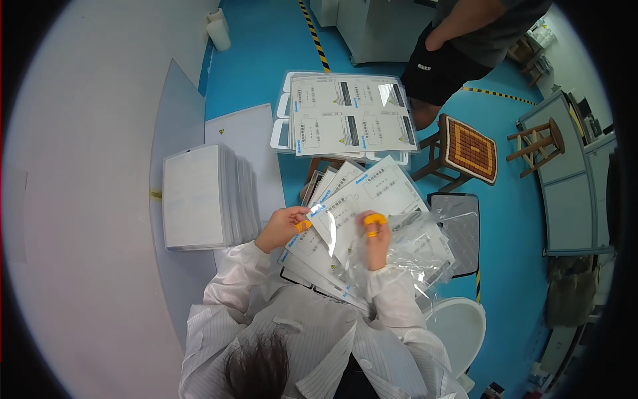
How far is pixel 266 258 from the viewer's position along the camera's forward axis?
0.400m

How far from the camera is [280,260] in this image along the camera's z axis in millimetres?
508

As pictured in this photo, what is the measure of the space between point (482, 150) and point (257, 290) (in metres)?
1.036

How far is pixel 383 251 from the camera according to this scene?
0.400 m

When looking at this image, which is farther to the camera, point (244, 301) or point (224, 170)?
point (224, 170)

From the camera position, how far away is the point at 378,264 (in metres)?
0.399

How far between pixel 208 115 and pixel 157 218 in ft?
3.218

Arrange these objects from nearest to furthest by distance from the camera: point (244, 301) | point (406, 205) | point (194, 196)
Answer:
point (244, 301), point (406, 205), point (194, 196)

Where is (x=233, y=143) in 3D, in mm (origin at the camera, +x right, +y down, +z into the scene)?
(-512, -363, 1219)

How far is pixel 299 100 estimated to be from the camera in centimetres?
57.9

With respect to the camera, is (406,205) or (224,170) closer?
(406,205)

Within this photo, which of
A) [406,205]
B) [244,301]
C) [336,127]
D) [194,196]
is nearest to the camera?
[244,301]

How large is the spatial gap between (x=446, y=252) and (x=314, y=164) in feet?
1.903

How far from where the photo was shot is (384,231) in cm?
41.1

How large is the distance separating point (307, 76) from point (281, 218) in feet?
1.594

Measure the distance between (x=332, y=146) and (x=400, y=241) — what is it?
311 millimetres

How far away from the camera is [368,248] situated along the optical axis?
1.329 ft

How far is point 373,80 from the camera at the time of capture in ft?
1.944

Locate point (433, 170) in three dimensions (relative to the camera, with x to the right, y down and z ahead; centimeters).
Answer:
(62.0, -14.6, 91.2)

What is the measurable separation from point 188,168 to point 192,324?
0.635 m

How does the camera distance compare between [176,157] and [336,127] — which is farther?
[176,157]

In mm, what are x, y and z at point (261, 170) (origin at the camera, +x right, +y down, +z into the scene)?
(-312, -175, 1200)

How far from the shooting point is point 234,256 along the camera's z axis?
1.226 ft
